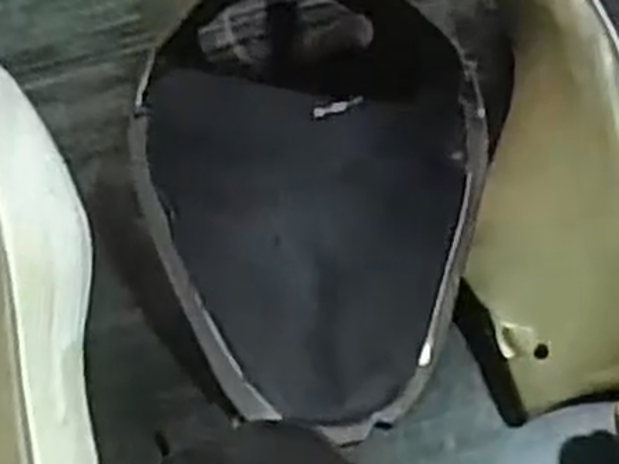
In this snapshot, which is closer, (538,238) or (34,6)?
(538,238)

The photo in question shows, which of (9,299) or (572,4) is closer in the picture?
(9,299)

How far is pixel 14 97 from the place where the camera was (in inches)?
24.62

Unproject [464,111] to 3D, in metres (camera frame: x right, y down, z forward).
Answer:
(0.083, -0.065, 0.582)

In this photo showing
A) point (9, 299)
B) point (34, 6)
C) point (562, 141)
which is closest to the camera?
point (9, 299)

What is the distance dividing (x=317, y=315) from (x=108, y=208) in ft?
0.448

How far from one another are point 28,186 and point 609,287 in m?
0.311

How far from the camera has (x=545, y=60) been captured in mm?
604

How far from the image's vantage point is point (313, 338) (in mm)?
603

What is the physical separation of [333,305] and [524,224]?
0.379 ft

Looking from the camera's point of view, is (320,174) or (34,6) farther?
(34,6)

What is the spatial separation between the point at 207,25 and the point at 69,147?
4.76 inches

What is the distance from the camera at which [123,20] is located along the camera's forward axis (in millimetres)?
721

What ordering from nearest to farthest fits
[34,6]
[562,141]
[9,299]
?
[9,299], [562,141], [34,6]

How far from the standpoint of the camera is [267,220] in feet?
2.080

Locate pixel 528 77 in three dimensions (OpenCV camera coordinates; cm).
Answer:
(12.5, -8.8, 61.6)

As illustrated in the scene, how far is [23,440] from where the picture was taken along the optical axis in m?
0.520

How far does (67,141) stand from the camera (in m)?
0.672

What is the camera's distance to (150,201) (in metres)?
0.573

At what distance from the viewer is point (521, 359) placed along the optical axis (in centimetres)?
57.3

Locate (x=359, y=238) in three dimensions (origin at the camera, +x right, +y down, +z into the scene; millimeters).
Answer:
(29, 4, 614)
